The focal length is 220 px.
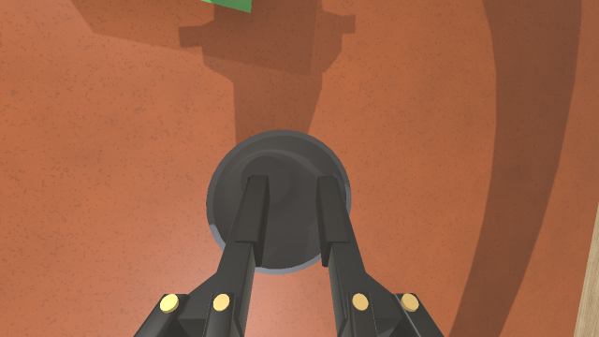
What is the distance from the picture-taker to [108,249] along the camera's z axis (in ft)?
0.607

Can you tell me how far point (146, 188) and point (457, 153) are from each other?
32.6 centimetres

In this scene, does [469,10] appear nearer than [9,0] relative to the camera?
No

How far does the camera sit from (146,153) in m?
0.187

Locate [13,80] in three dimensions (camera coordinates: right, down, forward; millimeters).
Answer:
(-209, -65, 163)

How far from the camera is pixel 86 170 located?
178 mm

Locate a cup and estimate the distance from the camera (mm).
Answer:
[286,195], 211 mm

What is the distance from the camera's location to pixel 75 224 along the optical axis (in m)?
0.178

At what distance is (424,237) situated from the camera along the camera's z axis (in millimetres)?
261

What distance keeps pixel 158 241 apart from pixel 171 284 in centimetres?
4.1

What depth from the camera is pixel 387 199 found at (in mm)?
246

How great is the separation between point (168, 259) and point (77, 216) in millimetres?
77

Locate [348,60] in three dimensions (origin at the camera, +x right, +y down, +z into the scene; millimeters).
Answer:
(49, -108, 224)

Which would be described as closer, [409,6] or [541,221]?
[409,6]

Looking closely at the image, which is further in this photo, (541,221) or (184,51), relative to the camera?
(541,221)

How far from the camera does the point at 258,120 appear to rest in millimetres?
207

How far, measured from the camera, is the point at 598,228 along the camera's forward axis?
1.766 metres

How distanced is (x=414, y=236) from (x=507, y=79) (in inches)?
8.89
